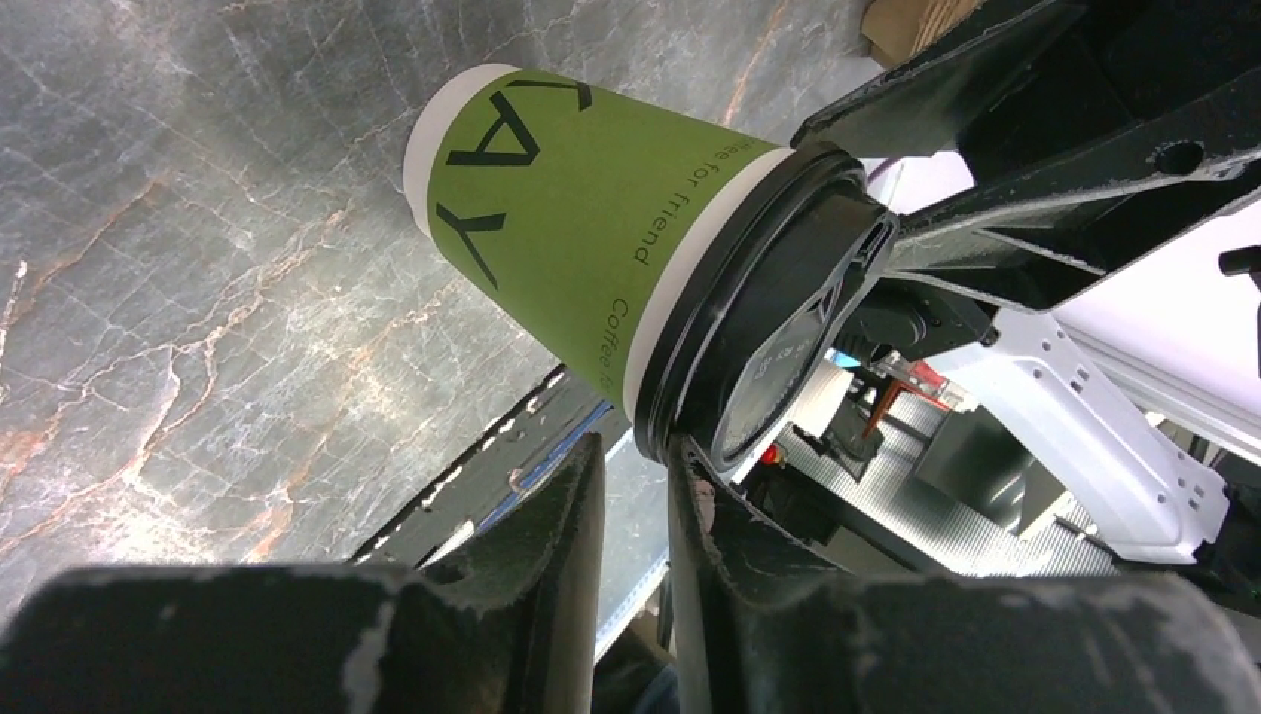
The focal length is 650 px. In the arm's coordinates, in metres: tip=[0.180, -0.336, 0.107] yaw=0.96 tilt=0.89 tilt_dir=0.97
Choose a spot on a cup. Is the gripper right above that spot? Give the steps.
Cup: pixel (580, 208)
Going straight down, the gripper lands at: (367, 256)
Error right in the picture: about 0.024 m
Error up in the picture: about 0.036 m
Picture right, in the arm's axes = (cos(yaw), sin(yaw)) = (cos(0.96), sin(0.96)) = (0.574, 0.819)
Picture up, in the arm's axes = (-sin(yaw), cos(yaw)) = (-0.819, 0.574)
Move = error right * picture right + error up * picture up = 0.024 * (0.574, 0.819) + 0.036 * (-0.819, 0.574) = (-0.016, 0.040) m
Target = tip + move = (0.180, -0.336) + (-0.016, 0.040) = (0.164, -0.296) m
Distance to move = sqrt((-0.016)^2 + 0.040^2) = 0.043 m
Lined up (within 0.02 m)? 0.043 >= 0.02, so no
